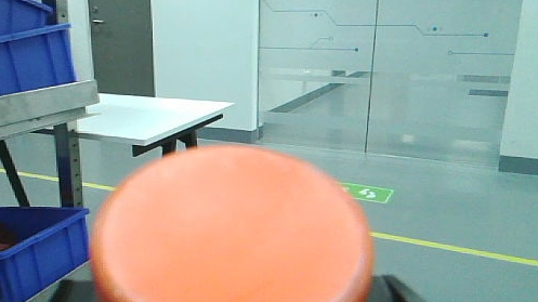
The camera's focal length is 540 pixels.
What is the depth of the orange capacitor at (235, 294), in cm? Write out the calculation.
Actual size ≈ 3.7 cm
Endpoints: (99, 294), (367, 294)
Apparent size = 367 - 99 = 268 px
Distance = focal length * actual size / apparent size = 540 * 3.7 / 268 = 7.5 cm
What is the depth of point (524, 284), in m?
2.24
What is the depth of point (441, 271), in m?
2.36
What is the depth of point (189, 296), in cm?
7.2
